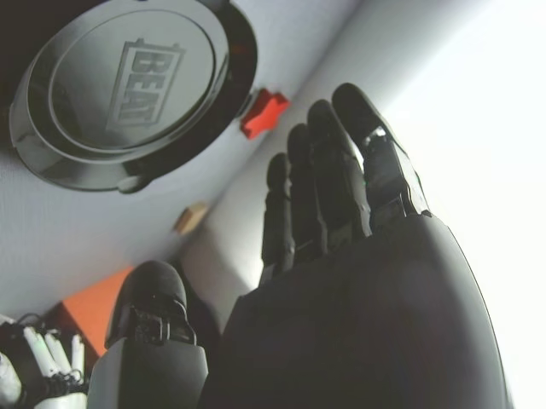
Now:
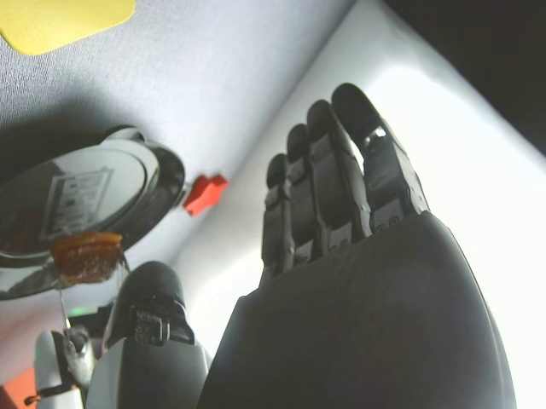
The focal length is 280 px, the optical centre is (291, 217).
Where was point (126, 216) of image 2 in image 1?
[189, 123]
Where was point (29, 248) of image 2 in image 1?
[96, 138]
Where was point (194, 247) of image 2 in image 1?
[243, 183]
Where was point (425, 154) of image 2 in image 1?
[523, 71]
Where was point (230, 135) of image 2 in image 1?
[300, 36]
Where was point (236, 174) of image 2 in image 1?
[297, 95]
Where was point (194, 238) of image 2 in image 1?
[244, 173]
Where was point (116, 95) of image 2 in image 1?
out of view
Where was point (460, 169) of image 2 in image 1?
out of view
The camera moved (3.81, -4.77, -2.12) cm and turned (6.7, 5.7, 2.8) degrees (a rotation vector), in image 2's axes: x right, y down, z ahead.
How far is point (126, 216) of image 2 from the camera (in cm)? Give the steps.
Same point in image 1: (189, 123)
Lens distortion: small
Corrected for the turn = (189, 123) rotated by (-6.7, -5.7, -2.8) degrees = (156, 161)
Disparity in y = 161 - 216 = -55 px
Pixels from centre = 161 - 217 = -56 px
Depth = (focal length · move down - pixels from centre · move ahead) / disparity = (280 · (-4.77) - (-56) · (-2.12)) / (-55) = (-1335.6 - 118.72) / (-55) = -1454.32 / (-55) = 26.4 cm
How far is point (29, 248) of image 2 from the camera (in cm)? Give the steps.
Same point in image 1: (96, 138)
Lens distortion: small
Corrected for the turn = (96, 138) rotated by (-6.7, -5.7, -2.8) degrees = (54, 178)
Disparity in y = 178 - 248 = -70 px
Pixels from centre = 178 - 217 = -39 px
Depth = (focal length · move down - pixels from centre · move ahead) / disparity = (280 · (-4.77) - (-39) · (-2.12)) / (-70) = (-1335.6 - 82.68) / (-70) = -1418.28 / (-70) = 20.3 cm
